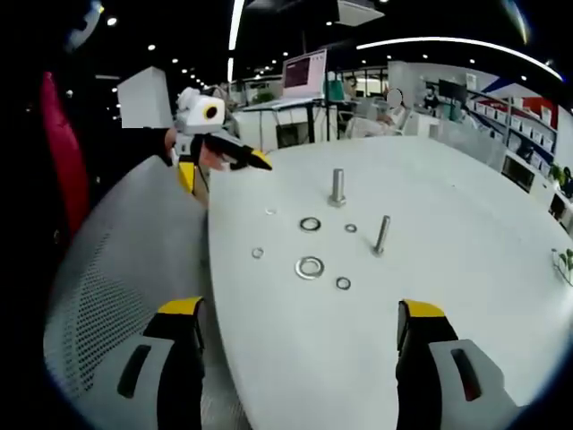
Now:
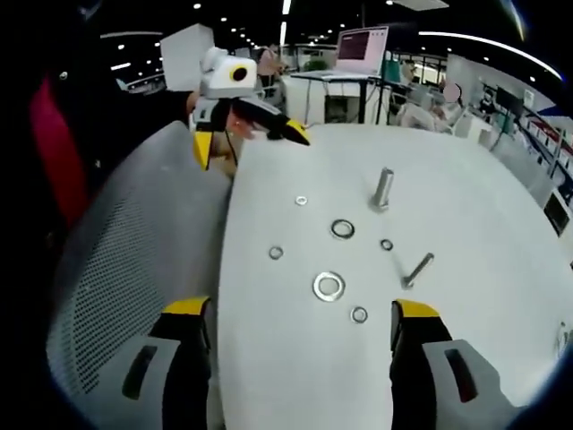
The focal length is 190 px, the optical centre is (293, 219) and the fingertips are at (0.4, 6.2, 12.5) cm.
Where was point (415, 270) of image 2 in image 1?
[379, 236]
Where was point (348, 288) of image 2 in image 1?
[326, 265]
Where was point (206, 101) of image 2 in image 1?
[184, 137]
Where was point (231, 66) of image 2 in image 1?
[204, 105]
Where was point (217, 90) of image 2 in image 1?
[192, 127]
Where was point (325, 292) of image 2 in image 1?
[307, 272]
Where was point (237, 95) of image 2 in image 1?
[209, 131]
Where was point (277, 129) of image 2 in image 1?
[243, 158]
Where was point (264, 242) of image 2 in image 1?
[246, 247]
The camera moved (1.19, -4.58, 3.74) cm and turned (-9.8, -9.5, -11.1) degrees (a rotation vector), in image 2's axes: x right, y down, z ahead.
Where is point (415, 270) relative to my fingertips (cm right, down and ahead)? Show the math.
Match in image 1: (379, 236)
Lens distortion: too large to triangulate
Estimated depth ≈ 16.6 cm
Right of the camera ≈ 12.9 cm
Down from the camera ≈ 5.5 cm
From the fingertips = (right, down, depth) - fingertips = (12.9, 5.5, 16.6) - (0.4, 6.2, 12.5) = (12.5, -0.7, 4.1) cm
Between the fingers? no
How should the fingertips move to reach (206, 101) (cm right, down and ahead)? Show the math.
Match in image 1: (184, 137)
Lens distortion: too large to triangulate
Estimated depth ≈ 19.1 cm
Right of the camera ≈ -11.2 cm
Down from the camera ≈ -15.1 cm
From the fingertips = (right, down, depth) - fingertips = (-11.2, -15.1, 19.1) - (0.4, 6.2, 12.5) = (-11.6, -21.3, 6.6) cm
Between the fingers? no
